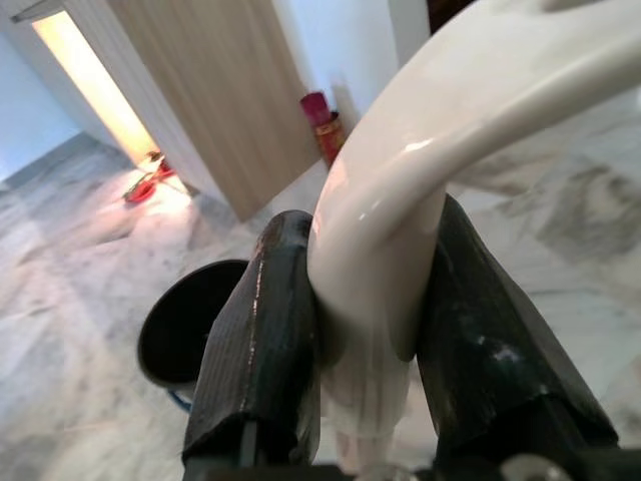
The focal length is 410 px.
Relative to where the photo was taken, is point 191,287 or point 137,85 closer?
point 191,287

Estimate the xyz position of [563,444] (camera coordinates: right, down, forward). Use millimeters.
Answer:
(45, 39, 75)

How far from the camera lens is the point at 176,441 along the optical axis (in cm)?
88.2

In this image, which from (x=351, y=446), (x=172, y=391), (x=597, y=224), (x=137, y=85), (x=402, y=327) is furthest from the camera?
(x=137, y=85)

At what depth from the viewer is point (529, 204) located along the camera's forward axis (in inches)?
40.52

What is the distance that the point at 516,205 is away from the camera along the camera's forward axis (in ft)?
3.416

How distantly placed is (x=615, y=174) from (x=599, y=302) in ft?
1.245

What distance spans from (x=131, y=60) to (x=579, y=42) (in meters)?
1.207

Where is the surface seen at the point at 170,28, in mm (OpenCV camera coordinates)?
(-382, -523, 1031)

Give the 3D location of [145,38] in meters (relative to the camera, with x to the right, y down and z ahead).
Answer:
(-0.433, -0.483, 1.000)

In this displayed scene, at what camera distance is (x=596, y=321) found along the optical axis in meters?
0.812

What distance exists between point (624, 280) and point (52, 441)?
1.350m

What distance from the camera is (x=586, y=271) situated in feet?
2.844

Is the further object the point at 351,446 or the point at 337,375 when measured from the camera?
the point at 351,446

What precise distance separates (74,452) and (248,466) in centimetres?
112.4

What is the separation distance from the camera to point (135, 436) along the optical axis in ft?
3.016

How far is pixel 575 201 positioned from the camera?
99.1 cm

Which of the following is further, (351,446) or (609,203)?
(609,203)

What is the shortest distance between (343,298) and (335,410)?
0.127ft

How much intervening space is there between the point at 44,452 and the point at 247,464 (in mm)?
1193

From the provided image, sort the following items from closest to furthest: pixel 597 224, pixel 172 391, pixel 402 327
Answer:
pixel 402 327
pixel 172 391
pixel 597 224

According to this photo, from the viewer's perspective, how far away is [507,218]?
1.021m

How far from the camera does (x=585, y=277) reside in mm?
861
